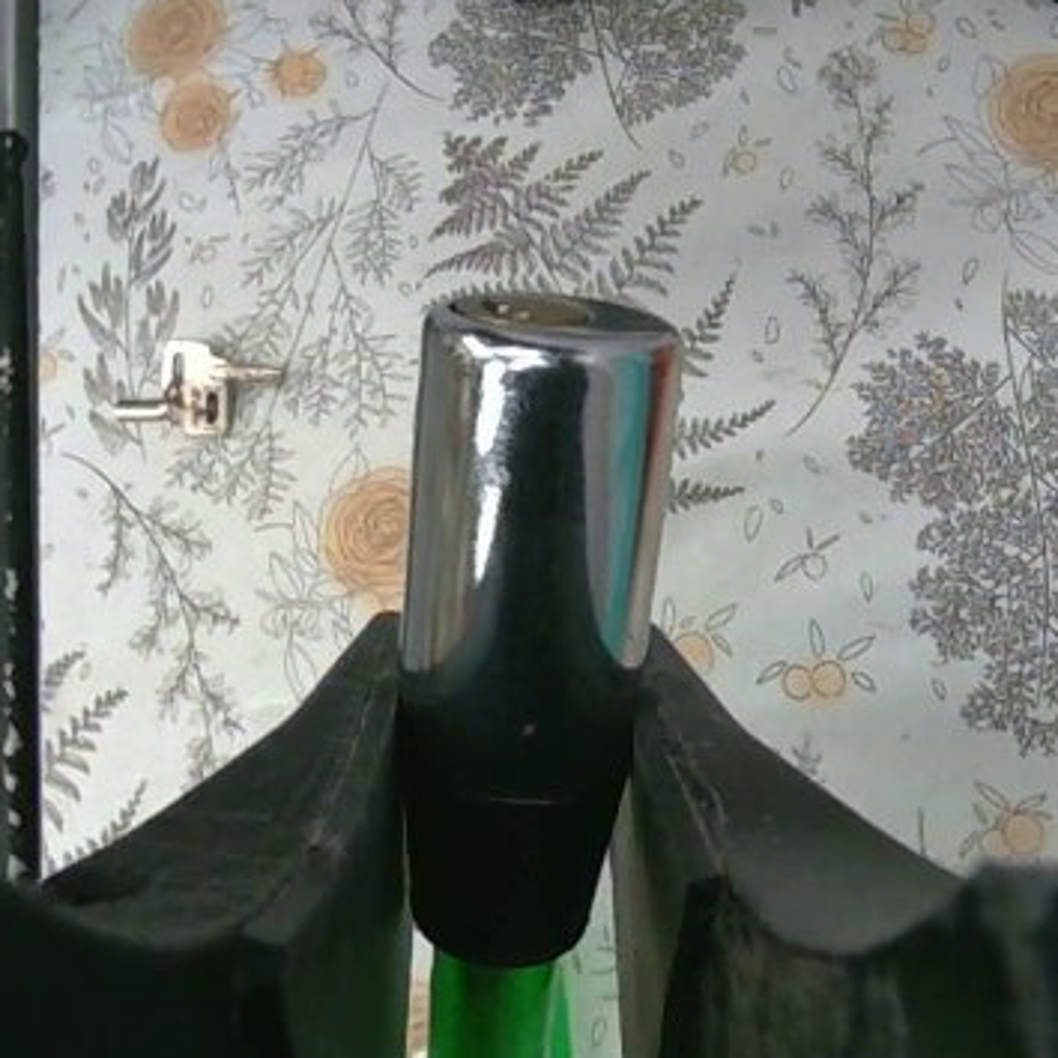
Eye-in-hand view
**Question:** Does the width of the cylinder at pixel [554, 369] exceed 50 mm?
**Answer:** No

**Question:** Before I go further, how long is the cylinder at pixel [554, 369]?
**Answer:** 59 mm

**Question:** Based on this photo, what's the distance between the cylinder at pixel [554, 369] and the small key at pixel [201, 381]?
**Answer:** 336 mm

